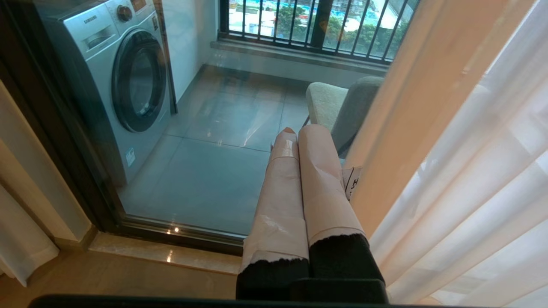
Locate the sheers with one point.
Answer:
(471, 180)

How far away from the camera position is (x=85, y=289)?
1.038 m
